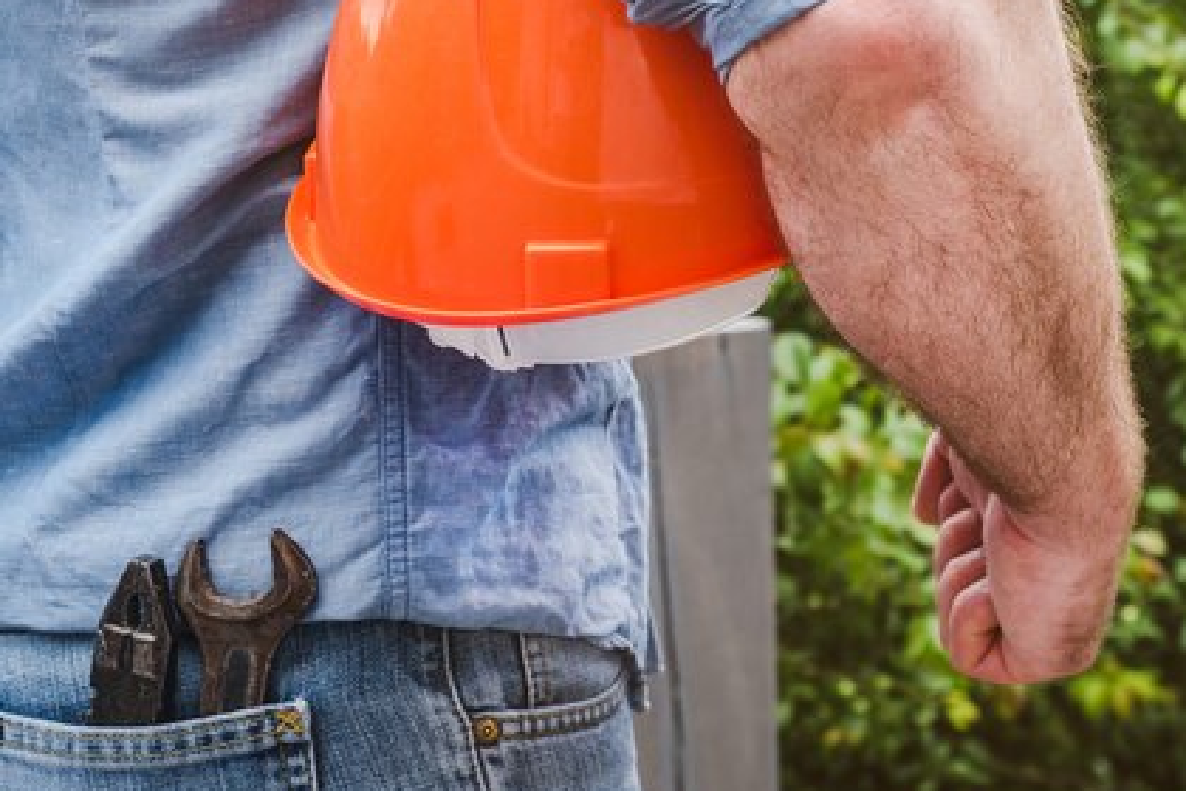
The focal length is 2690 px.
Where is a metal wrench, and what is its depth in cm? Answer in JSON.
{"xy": [244, 622], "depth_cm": 101.2}
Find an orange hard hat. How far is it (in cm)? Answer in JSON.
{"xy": [520, 128], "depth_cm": 100.8}
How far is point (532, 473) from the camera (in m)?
1.076
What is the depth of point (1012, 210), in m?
0.956
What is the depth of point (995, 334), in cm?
97.8
